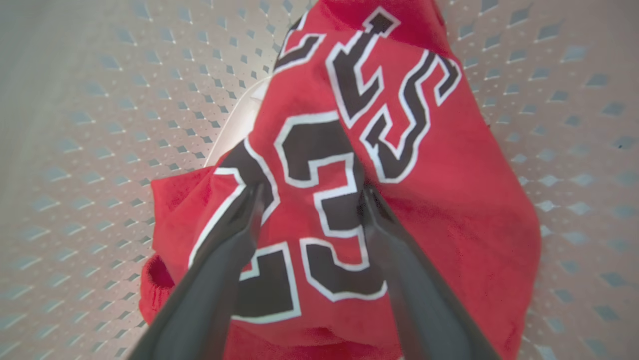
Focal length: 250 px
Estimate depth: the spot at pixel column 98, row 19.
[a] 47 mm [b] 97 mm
b
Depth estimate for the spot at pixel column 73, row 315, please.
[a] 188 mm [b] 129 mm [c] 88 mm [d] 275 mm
b
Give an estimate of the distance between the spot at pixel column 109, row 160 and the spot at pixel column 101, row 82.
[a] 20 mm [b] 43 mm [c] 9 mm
b
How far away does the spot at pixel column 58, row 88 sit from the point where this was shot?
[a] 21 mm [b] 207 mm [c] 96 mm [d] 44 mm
c
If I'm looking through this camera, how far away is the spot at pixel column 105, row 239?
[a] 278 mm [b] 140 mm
b
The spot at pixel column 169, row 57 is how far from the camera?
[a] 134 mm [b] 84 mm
a
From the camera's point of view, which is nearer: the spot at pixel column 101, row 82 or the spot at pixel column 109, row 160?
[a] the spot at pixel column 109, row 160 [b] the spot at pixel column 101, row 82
b
